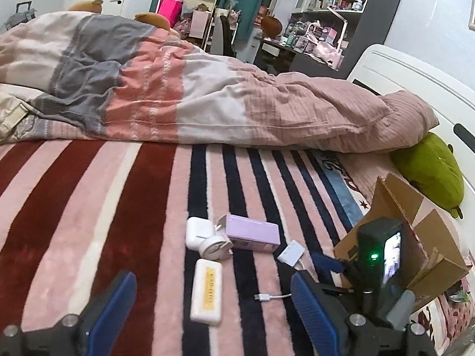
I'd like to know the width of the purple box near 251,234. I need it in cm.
Just about 4.4 cm.
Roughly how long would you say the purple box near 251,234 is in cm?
Around 9.7 cm, longest side.
